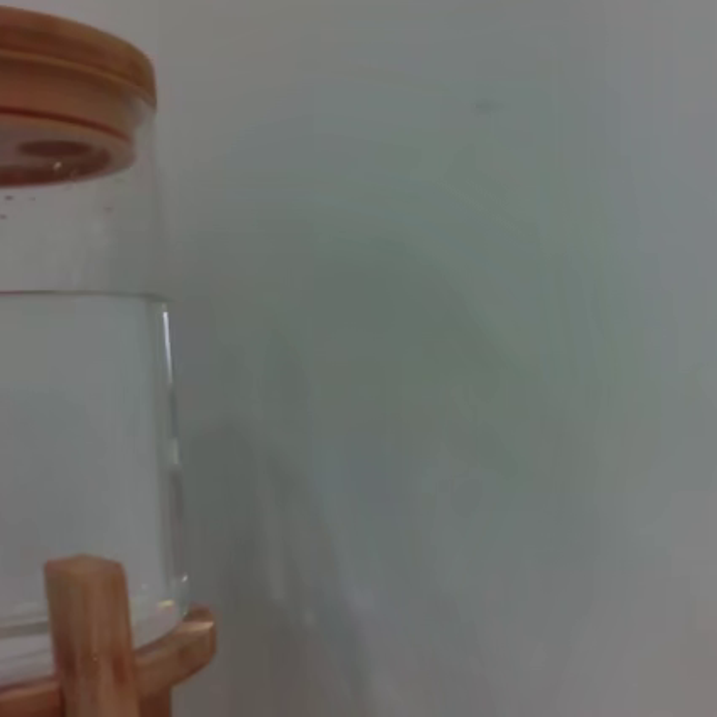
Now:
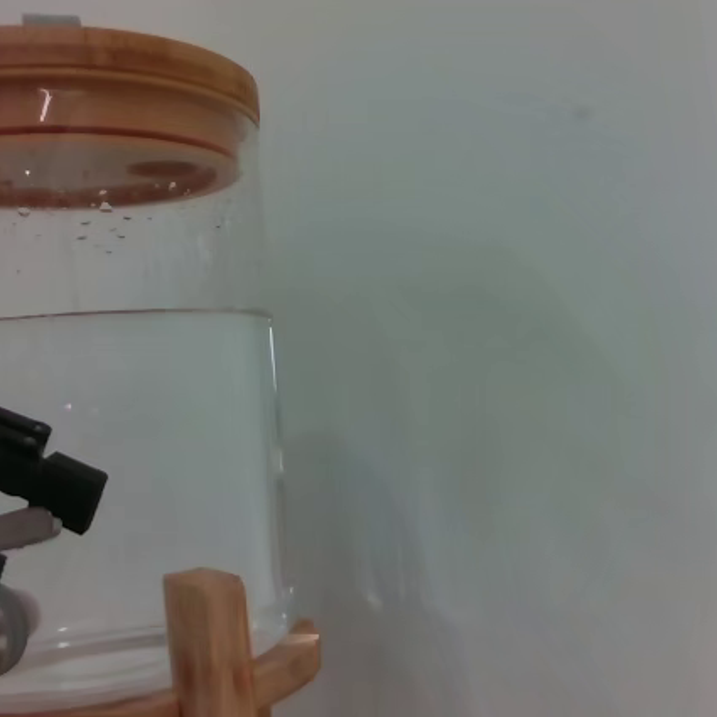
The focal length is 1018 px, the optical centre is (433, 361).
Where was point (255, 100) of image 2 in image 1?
[151, 82]
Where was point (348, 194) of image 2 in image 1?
[256, 181]
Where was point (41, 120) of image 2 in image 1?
out of view
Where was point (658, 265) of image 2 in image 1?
[558, 257]
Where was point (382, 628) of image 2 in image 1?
[286, 617]
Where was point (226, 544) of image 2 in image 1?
[114, 531]
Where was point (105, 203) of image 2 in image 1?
out of view
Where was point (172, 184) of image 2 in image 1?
[58, 164]
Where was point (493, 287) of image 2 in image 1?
[399, 277]
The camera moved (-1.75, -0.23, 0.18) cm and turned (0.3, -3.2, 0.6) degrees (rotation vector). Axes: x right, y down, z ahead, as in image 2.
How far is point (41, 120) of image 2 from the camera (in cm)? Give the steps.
In image 1: out of view, so can't triangulate
Depth ≈ 33.8 cm
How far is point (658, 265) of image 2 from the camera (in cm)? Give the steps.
In image 1: (558, 257)
Lens distortion: small
With the camera's turn undone = (558, 257) rotated by (-0.3, 3.2, -0.6) degrees = (615, 260)
Shift in x = 615 - 658 = -43 px
Pixels from centre = 615 - 433 = 182 px
Depth = (focal length × move right - pixels from centre × move ahead) / shift = (1018 × (-1.75) - 182 × 0.18) / (-43) = (-1781.5 - 32.76) / (-43) = -1814.26 / (-43) = 42.2 cm
